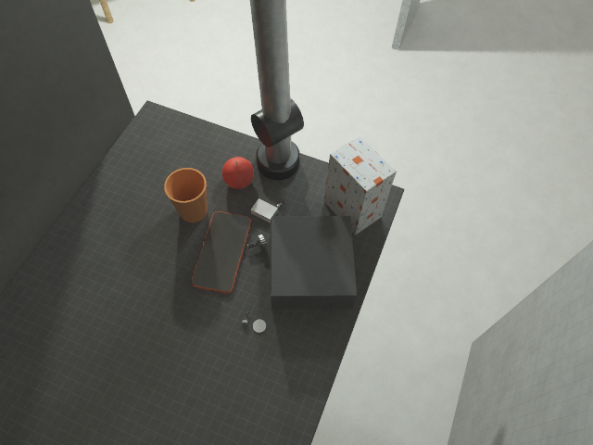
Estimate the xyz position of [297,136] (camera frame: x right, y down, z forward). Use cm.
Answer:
(0.5, -32.9, 190.7)

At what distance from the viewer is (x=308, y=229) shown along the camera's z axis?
2.900 feet

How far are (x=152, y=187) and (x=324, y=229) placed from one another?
1.198 feet

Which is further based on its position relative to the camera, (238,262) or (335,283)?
(238,262)

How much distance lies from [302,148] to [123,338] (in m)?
1.182

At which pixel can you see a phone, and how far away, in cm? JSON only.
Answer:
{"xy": [221, 252], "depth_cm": 91.8}

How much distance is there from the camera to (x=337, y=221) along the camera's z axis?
893 mm

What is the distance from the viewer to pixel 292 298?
83.3 centimetres

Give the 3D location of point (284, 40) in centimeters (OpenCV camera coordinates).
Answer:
(-1.7, -27.5, 75.0)

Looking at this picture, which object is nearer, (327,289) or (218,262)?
(327,289)

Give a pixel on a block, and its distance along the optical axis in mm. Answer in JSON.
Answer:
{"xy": [264, 210], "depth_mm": 956}

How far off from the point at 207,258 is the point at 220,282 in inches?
2.15

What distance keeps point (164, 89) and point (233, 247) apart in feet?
4.284

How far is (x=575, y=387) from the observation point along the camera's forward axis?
0.787 m

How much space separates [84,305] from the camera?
0.872 m

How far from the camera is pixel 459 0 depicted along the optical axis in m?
2.319

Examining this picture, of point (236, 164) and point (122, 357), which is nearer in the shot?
point (122, 357)

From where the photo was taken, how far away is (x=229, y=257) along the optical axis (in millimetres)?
914

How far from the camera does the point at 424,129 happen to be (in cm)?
193.7
